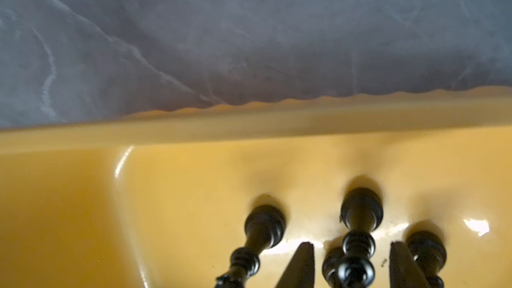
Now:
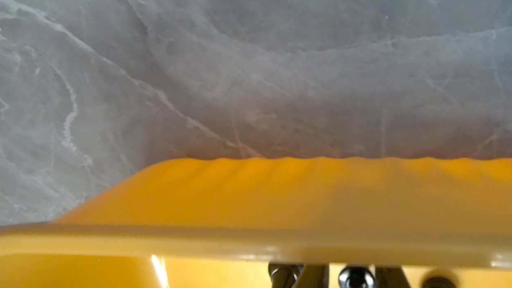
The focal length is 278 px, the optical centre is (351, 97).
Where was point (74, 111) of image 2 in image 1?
[52, 74]
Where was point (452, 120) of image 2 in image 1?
[423, 56]
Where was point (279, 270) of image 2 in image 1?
[255, 225]
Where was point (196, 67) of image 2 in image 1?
[167, 18]
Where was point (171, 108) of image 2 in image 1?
[144, 63]
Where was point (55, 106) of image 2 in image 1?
[34, 70]
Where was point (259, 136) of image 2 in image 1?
[231, 87]
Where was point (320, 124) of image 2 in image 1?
[291, 69]
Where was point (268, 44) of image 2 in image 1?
out of view
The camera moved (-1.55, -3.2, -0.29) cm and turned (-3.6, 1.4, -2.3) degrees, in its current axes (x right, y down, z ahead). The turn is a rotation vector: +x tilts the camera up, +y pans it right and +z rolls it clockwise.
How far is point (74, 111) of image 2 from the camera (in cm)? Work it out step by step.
In image 1: (52, 74)
Lens distortion: small
Without the rotation = (52, 74) rotated by (3.6, -1.4, 2.3) degrees = (36, 43)
Parallax in y = 43 - 111 = -68 px
Pixels from centre = 43 - 97 = -54 px
Depth = (focal length * move down - pixels from centre * move ahead) / parallax = (278 * (-3.2) - (-54) * (-0.29)) / (-68) = (-889.6 - 15.66) / (-68) = -905.26 / (-68) = 13.3 cm
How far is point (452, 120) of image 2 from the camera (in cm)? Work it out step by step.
In image 1: (423, 56)
Lens distortion: small
Without the rotation = (423, 56) rotated by (3.6, -1.4, 2.3) degrees = (418, 41)
Parallax in y = 41 - 120 = -79 px
Pixels from centre = 41 - 97 = -56 px
Depth = (focal length * move down - pixels from centre * move ahead) / parallax = (278 * (-3.2) - (-56) * (-0.29)) / (-79) = (-889.6 - 16.24) / (-79) = -905.84 / (-79) = 11.5 cm
